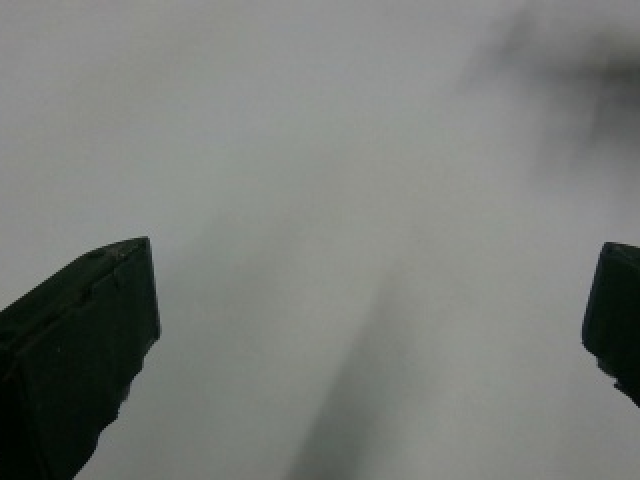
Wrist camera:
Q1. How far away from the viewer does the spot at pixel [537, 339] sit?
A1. ~0.198 m

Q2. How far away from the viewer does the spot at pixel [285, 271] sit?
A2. ~0.206 m

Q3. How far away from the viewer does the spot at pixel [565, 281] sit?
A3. ~0.216 m

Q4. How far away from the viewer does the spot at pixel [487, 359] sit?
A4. ~0.191 m

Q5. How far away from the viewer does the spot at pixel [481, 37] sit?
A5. ~0.325 m

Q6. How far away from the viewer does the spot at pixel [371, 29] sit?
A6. ~0.318 m

